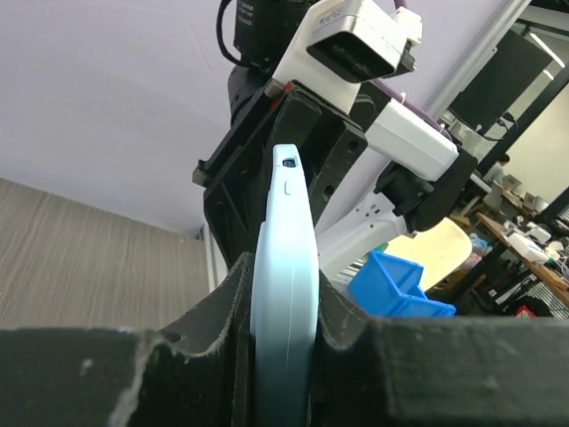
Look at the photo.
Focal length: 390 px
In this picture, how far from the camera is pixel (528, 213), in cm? around 420.5 cm
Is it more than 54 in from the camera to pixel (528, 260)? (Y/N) Y
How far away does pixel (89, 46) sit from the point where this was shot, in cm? around 59.7 cm
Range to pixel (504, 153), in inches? around 171.1 in
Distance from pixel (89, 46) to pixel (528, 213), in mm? around 4680 mm
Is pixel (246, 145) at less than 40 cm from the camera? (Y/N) Y
